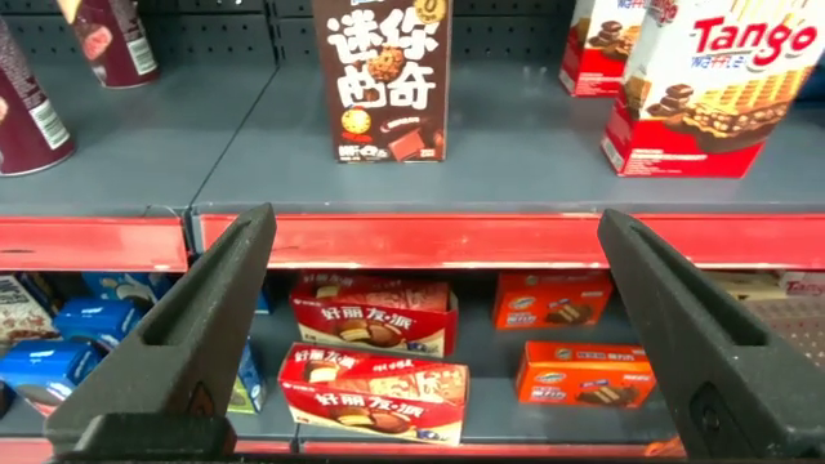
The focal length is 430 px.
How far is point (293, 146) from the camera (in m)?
0.36
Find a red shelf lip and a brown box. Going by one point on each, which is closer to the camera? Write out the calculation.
Red shelf lip: pixel (47, 244), depth ≈ 30.1 cm
Brown box: pixel (382, 38), depth ≈ 27.0 cm
Compare the depths: 27.0 < 30.1
Closer: brown box
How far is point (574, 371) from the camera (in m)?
0.54
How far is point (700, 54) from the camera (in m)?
0.26
